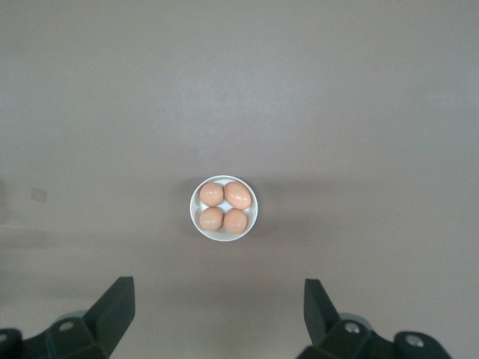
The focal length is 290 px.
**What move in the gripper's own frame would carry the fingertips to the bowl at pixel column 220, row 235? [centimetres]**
You'd move 2.4 centimeters to the left, 7.9 centimeters down and 35.0 centimeters forward.

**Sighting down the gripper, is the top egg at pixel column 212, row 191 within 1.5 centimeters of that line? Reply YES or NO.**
NO

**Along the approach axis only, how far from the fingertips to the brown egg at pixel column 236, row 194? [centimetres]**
The brown egg at pixel column 236, row 194: 34.9 centimeters.

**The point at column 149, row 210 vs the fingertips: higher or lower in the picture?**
The point at column 149, row 210 is higher in the picture.

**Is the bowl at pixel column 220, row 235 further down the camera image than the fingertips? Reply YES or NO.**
NO.

